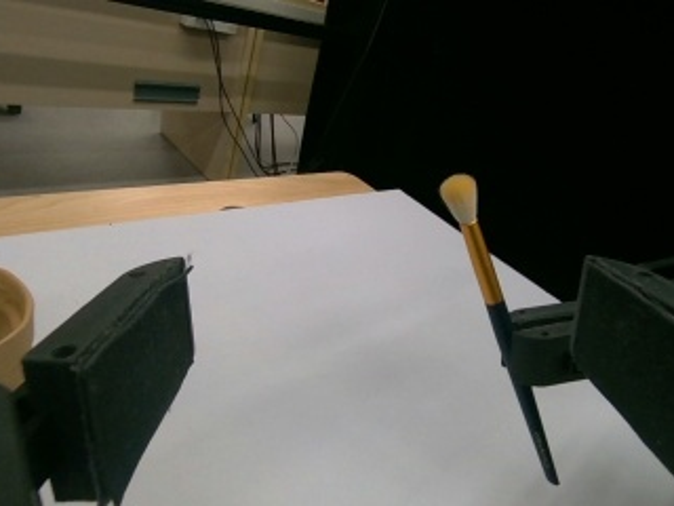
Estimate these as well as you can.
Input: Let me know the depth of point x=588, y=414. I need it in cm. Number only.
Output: 36.5
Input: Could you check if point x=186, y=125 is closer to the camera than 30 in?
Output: nope
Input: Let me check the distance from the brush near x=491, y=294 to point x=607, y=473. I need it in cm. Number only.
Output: 23.5
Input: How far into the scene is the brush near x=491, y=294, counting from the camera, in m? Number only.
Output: 0.179
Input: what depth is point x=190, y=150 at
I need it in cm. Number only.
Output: 190.7
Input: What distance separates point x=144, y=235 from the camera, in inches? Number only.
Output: 15.8
